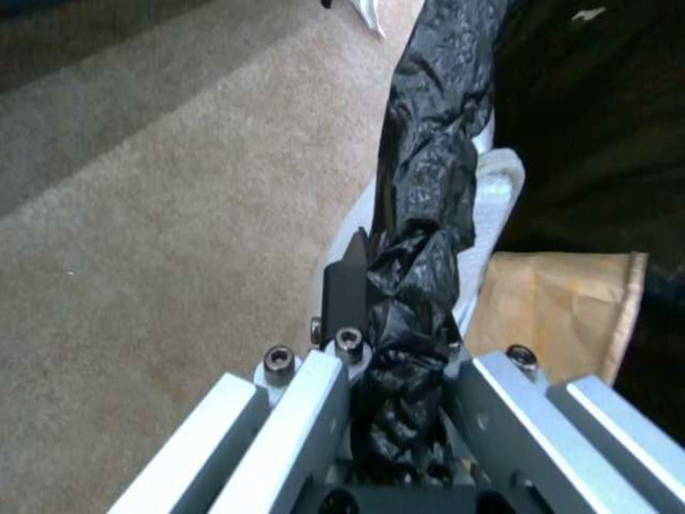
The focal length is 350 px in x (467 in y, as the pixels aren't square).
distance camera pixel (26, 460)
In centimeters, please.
32 cm
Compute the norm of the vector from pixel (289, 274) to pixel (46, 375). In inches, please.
11 in
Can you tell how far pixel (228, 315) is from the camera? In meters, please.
0.45 m
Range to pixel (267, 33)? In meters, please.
0.70 m
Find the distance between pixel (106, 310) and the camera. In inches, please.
16 in
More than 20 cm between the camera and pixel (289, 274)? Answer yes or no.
Yes
